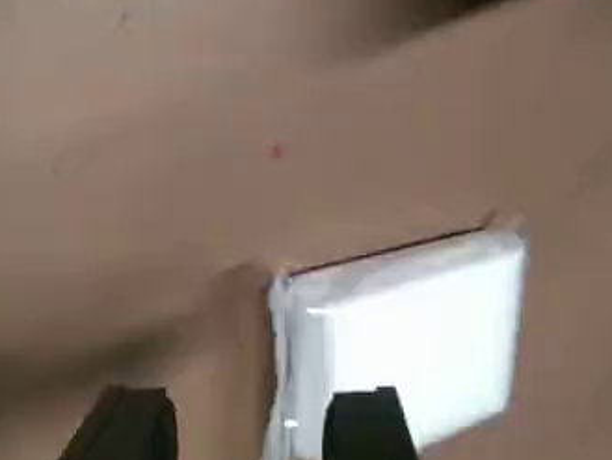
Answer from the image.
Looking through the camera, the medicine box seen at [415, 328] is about 24.2 cm away.
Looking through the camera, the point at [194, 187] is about 20.4 cm away.
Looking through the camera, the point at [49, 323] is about 19.3 cm away.
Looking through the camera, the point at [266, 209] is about 22.0 cm away.
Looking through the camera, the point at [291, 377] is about 22.9 cm away.
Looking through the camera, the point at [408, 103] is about 23.6 cm away.
